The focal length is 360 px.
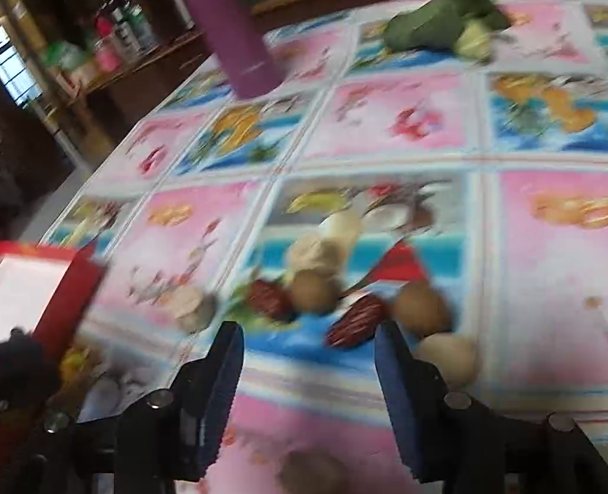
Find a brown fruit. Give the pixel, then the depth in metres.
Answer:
[314,476], 0.117 metres

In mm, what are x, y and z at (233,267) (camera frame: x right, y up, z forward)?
(-42, -12, 215)

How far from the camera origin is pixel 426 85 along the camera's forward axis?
0.923ft

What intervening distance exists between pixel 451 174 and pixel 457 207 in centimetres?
2.8

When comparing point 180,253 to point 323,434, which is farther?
point 180,253

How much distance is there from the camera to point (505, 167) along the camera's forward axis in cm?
18.9

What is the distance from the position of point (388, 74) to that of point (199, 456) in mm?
345

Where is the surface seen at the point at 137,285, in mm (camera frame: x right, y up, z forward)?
(-120, -28, 240)

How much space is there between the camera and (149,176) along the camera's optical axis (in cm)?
35.5

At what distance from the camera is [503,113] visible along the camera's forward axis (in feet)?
0.728

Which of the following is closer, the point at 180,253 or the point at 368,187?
the point at 368,187

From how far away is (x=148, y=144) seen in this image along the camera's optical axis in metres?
0.412

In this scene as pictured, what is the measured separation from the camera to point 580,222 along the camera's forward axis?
14.6cm

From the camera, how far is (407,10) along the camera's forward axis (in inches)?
14.73

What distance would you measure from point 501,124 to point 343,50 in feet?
0.831

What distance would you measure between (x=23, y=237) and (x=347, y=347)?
360.8 cm

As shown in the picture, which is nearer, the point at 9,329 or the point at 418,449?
the point at 418,449

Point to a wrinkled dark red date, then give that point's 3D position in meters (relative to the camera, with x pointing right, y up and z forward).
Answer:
(273, 304), at (-0.014, -0.027, 0.168)

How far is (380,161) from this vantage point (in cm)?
23.2

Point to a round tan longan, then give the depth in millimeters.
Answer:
(314, 292), 163 millimeters
